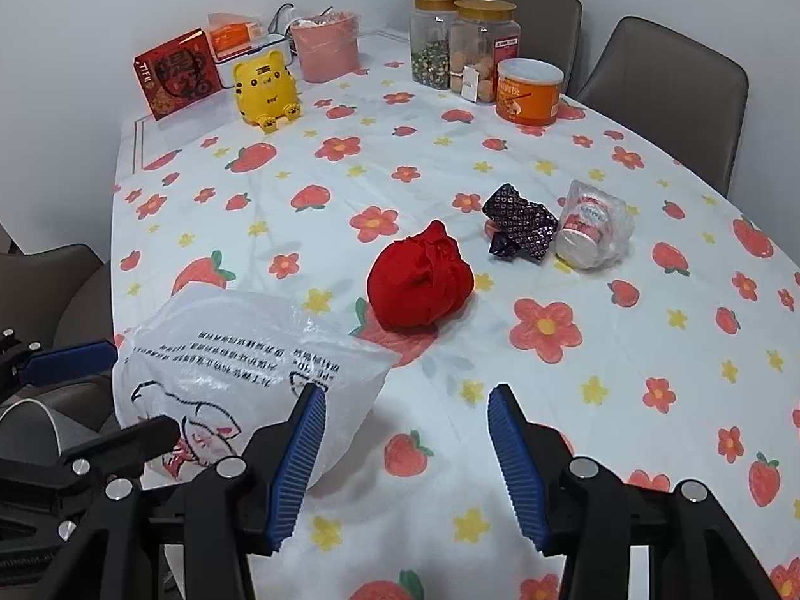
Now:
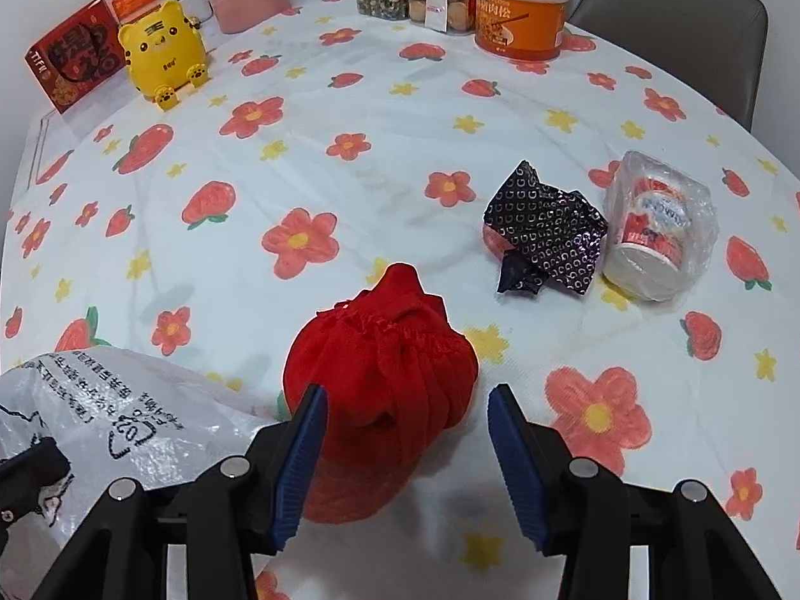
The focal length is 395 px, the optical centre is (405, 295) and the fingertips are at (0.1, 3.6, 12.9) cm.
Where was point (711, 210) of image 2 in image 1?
[625, 214]
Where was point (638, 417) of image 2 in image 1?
[573, 330]
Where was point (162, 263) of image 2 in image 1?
[276, 229]
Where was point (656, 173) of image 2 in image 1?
[589, 193]
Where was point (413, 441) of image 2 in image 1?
[437, 297]
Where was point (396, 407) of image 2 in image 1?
[431, 274]
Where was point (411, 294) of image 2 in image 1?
[442, 233]
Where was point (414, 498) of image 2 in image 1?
[433, 356]
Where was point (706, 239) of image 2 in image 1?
[623, 233]
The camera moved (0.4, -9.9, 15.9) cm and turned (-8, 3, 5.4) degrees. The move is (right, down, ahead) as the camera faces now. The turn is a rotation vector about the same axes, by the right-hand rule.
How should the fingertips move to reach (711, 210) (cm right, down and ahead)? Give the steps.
Same point in image 1: (625, 214)
Lens distortion: too large to triangulate
Estimated depth: about 18.6 cm
Right of the camera: about 19.1 cm
Down from the camera: about -5.2 cm
From the fingertips = (right, down, depth) - fingertips = (19.1, -5.2, 18.6) - (0.1, 3.6, 12.9) = (19.0, -8.8, 5.7) cm
Is that point where the fingertips would close? no
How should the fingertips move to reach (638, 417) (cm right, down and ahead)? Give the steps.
Same point in image 1: (573, 330)
Lens distortion: too large to triangulate
Estimated depth: about 18.7 cm
Right of the camera: about 13.2 cm
Down from the camera: about 7.0 cm
From the fingertips = (right, down, depth) - fingertips = (13.2, 7.0, 18.7) - (0.1, 3.6, 12.9) = (13.1, 3.4, 5.8) cm
Is that point where the fingertips would close? no
